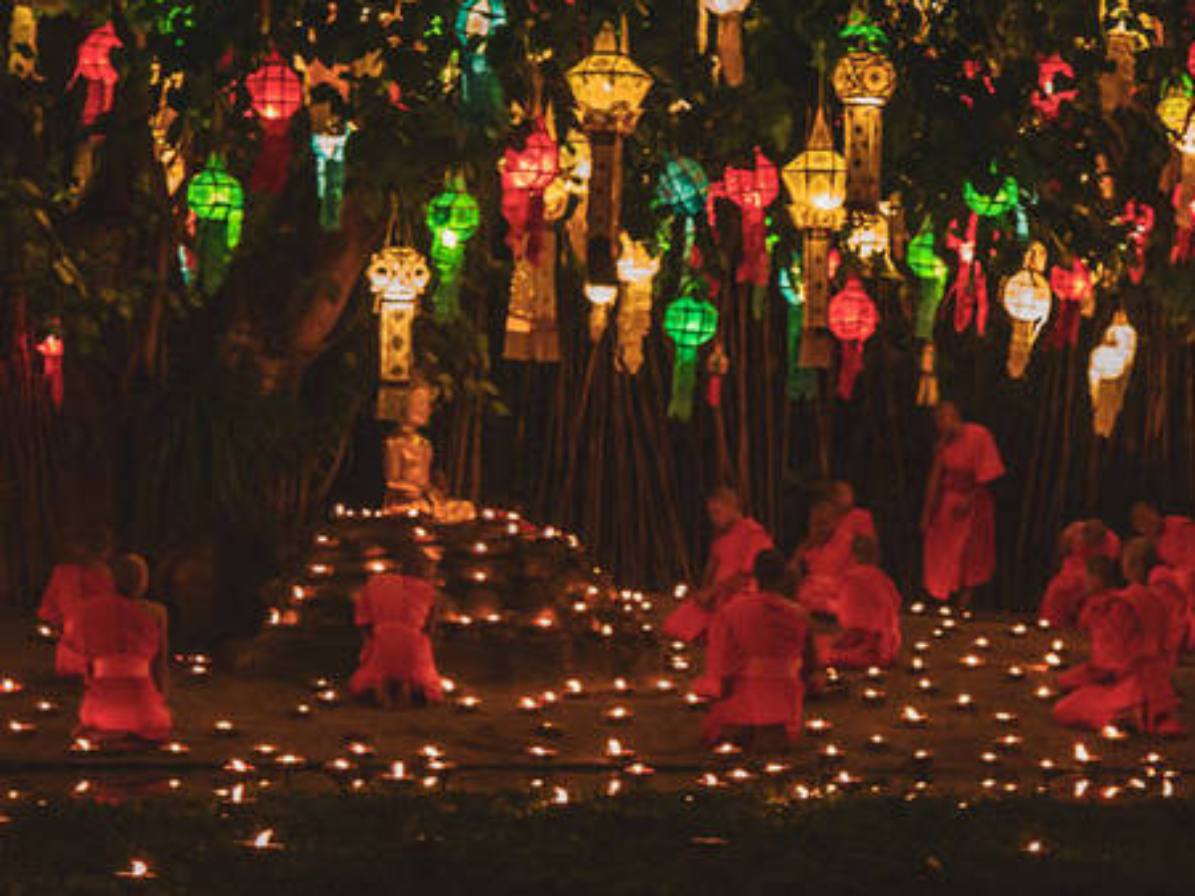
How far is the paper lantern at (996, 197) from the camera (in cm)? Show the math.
Opposite edges: (962, 197), (1020, 197)
Real size ≈ 18.6 cm
Apparent size = 1020 - 962 = 58 px
Focal length ≈ 4620 px
Depth = focal length * real size / apparent size = 4620 * 18.6 / 58 = 1481.6 cm
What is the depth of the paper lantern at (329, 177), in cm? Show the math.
Opposite edges: (342, 125), (328, 229)
Real size ≈ 34.4 cm
Apparent size = sqrt((342 - 328)^2 + (229 - 125)^2) = 105 px
Depth = focal length * real size / apparent size = 4620 * 34.4 / 105 = 1513.6 cm
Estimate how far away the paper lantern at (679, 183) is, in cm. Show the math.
Opposite edges: (683, 157), (683, 215)
Real size ≈ 19.6 cm
Apparent size = 215 - 157 = 58 px
Depth = focal length * real size / apparent size = 4620 * 19.6 / 58 = 1561.2 cm
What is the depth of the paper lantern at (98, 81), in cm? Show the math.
Opposite edges: (102, 23), (94, 125)
Real size ≈ 33.6 cm
Apparent size = sqrt((102 - 94)^2 + (125 - 23)^2) = 102 px
Depth = focal length * real size / apparent size = 4620 * 33.6 / 102 = 1521.9 cm
